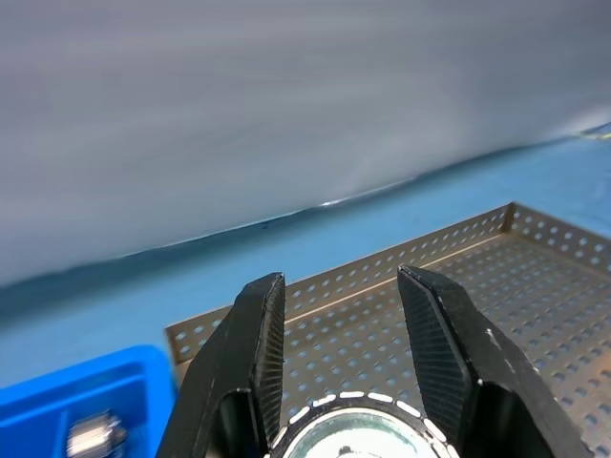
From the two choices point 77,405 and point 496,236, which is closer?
point 77,405

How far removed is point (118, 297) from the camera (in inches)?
18.22

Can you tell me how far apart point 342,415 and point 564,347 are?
0.353m

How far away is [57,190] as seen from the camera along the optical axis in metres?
0.478

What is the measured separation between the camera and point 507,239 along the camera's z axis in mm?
488

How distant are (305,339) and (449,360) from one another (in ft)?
1.017

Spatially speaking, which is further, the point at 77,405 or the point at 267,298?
the point at 77,405

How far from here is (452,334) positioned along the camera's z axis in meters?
0.072

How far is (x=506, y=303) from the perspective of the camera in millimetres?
387

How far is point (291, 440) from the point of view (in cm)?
6.6

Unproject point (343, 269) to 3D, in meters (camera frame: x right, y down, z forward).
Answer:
(0.037, 0.040, 0.411)

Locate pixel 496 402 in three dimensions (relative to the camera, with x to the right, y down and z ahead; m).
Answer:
(0.030, 0.028, 0.061)

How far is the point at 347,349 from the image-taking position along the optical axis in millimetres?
354

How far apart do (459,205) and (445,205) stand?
22mm

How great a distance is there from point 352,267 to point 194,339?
0.178m

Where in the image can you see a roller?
(348, 439)

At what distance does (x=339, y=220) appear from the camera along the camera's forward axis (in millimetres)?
586

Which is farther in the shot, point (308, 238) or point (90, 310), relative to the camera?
point (308, 238)
